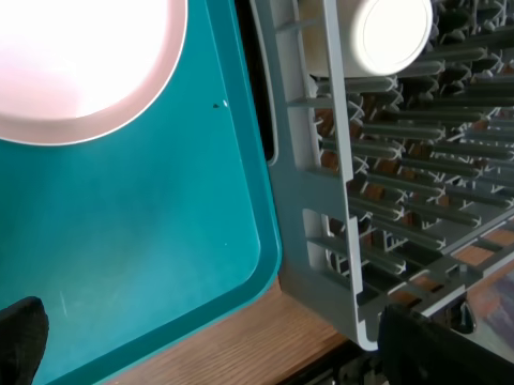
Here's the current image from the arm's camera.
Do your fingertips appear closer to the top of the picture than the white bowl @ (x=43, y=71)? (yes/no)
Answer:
No.
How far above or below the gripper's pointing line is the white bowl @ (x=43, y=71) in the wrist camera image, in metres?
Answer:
0.044 metres up.
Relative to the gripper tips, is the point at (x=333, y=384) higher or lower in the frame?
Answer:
Lower.
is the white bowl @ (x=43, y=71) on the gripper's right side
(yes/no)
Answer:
No.
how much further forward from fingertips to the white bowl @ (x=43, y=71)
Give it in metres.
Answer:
0.173 metres.
